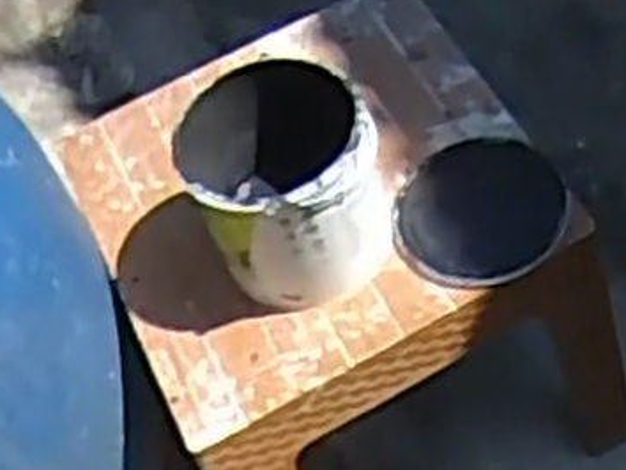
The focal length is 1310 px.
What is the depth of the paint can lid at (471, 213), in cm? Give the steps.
Endpoints: (394, 213), (568, 213)
Physical size ~ 18.7 cm
Apparent size = 568 - 394 = 174 px
Depth = focal length * physical size / apparent size = 1310 * 18.7 / 174 = 140.8 cm
